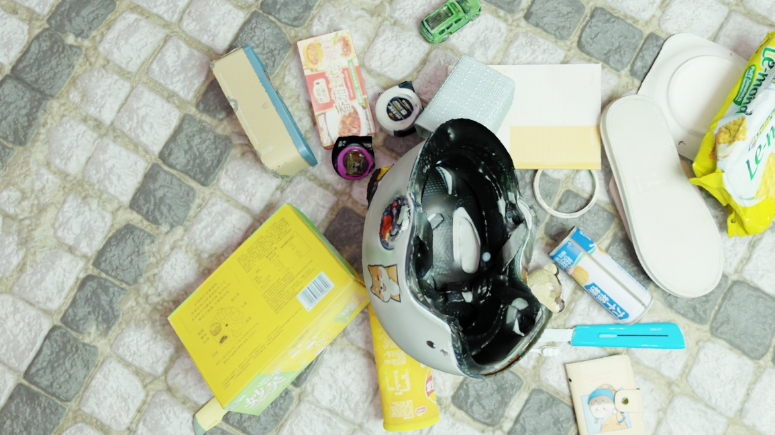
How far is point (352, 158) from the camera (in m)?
0.789
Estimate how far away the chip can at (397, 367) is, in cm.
77.3
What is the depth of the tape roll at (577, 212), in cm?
82.2
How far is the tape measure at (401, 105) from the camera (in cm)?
82.9
